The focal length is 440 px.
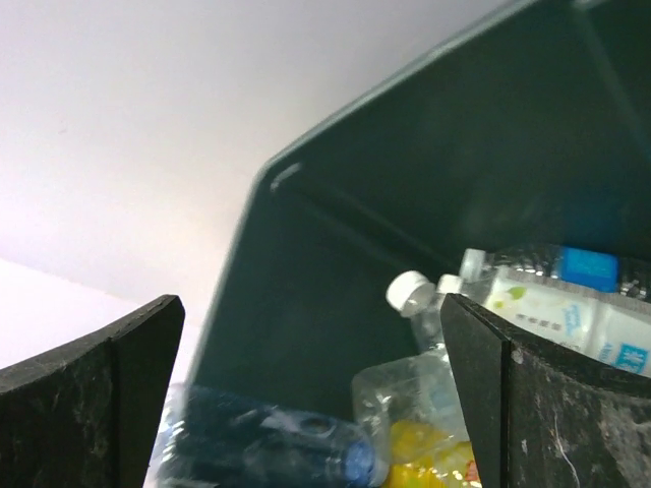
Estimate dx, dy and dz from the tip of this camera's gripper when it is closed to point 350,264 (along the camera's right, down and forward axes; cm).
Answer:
(2.9, 0.0, 26.9)

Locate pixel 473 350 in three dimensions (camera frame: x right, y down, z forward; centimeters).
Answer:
(4.0, 2.9, 11.8)

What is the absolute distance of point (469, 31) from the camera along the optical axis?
0.763 ft

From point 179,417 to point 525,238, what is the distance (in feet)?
1.021

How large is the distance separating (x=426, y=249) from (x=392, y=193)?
0.299 feet

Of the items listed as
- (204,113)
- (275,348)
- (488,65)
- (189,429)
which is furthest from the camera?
(204,113)

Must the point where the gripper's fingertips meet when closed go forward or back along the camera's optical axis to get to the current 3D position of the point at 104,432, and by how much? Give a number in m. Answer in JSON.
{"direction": "back", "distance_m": 0.053}

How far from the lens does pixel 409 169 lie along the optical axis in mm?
342

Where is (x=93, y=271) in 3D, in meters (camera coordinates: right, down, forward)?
(-0.466, 0.056, 0.884)

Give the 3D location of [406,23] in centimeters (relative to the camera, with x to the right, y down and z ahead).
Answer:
(5.9, -15.9, 31.7)

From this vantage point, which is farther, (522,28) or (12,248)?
(12,248)

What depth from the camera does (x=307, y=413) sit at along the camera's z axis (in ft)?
1.078

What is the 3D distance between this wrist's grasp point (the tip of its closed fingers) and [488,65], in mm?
180

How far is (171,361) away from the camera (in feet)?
0.456

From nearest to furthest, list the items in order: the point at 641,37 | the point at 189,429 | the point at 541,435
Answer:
the point at 541,435, the point at 641,37, the point at 189,429

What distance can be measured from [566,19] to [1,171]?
67.0 centimetres

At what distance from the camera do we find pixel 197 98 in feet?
1.365

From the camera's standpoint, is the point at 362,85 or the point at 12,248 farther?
the point at 12,248

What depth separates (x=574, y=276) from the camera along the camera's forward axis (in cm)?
34.9

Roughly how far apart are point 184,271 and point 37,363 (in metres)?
0.739

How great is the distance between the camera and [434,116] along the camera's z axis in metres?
0.288

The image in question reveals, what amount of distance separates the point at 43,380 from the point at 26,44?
43.0cm

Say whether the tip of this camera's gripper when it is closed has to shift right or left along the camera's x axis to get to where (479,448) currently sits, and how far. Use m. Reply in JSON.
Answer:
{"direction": "right", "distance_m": 0.046}

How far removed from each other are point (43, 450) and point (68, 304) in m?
1.001

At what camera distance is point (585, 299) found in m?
0.302

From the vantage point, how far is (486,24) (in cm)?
22.5

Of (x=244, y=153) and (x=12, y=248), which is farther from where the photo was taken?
(x=12, y=248)
